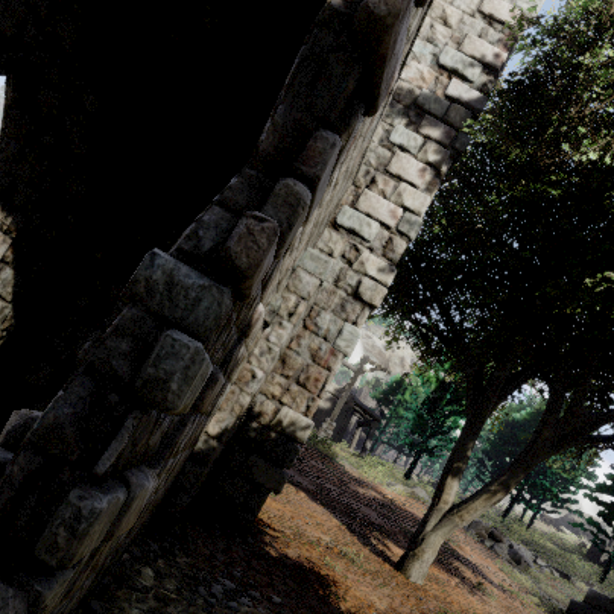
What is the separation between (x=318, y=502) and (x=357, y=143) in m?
8.11

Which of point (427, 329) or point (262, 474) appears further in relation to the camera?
point (427, 329)

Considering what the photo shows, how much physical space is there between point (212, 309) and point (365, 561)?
7.36 meters

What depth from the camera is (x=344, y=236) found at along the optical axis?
26.9ft

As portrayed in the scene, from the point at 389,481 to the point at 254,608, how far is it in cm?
1527

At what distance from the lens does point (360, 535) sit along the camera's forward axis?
396 inches

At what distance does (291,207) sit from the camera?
3.06 meters

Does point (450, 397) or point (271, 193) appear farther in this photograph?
point (450, 397)

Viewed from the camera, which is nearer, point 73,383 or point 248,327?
point 73,383

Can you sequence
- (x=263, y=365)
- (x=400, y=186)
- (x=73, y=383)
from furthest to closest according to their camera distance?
(x=400, y=186), (x=263, y=365), (x=73, y=383)

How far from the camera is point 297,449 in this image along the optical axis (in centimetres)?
719

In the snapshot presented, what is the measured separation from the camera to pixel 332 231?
8198 millimetres

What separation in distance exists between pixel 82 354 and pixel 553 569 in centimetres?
2214

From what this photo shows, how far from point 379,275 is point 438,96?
329 cm

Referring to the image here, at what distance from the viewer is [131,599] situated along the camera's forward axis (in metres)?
3.83

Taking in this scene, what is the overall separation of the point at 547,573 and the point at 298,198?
20.8 metres

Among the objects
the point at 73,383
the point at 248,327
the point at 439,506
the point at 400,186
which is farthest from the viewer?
the point at 439,506

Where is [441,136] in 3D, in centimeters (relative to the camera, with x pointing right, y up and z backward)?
(217, 276, -879)

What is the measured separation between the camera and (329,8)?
131 inches

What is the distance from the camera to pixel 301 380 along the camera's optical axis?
7527 mm

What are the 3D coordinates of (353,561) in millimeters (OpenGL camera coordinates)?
(793, -4398, -7969)

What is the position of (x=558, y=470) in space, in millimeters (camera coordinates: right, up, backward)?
(17191, -11418, -33987)

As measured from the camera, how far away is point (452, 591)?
901cm
